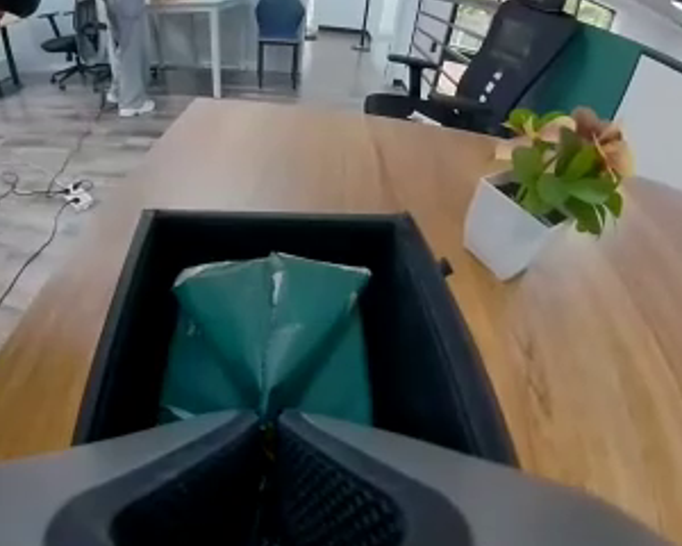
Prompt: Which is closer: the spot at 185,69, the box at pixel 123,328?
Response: The box at pixel 123,328.

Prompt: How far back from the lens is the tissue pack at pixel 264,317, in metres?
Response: 0.114 metres.

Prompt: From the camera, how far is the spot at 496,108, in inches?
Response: 50.2 inches.

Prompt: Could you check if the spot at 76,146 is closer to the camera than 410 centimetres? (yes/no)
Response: Yes.

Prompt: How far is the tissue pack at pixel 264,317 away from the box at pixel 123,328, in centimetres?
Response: 5.0 centimetres.

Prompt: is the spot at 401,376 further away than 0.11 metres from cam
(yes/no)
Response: Yes.

